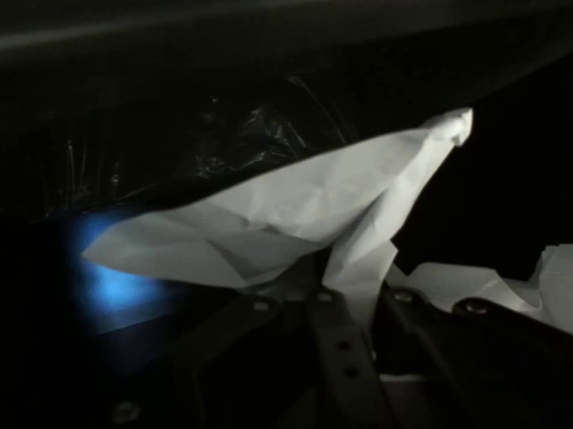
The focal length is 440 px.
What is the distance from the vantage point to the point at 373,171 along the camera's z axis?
0.139m

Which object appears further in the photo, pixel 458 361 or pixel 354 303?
pixel 354 303

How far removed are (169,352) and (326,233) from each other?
0.215 ft

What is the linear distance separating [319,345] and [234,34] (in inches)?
2.60

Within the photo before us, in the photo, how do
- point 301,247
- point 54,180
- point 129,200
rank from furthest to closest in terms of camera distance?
point 129,200 > point 54,180 > point 301,247

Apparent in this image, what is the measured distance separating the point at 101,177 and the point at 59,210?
0.160 ft

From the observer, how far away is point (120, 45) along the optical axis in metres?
0.059

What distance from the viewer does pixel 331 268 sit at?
14.2cm

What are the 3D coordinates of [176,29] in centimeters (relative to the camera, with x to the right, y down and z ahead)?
(-1.5, -2.6, 6.0)

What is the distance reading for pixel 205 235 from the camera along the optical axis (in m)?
0.144

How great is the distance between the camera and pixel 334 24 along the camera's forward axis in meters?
0.073

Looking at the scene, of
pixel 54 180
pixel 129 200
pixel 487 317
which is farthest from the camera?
pixel 129 200

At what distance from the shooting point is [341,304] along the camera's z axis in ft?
0.410

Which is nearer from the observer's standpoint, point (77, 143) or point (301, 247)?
point (301, 247)

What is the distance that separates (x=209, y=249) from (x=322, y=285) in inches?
1.56

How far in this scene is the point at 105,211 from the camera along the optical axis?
1.531ft

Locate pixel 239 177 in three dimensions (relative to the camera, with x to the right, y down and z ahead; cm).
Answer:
(-4.9, -3.9, 45.8)

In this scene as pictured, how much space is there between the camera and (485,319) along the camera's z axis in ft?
0.394

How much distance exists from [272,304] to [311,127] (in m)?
0.371

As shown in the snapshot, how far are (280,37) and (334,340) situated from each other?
0.212 ft

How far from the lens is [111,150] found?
40.7cm

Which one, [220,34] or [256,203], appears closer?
[220,34]

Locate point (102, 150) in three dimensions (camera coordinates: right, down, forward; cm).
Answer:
(-17.3, -6.0, 40.2)
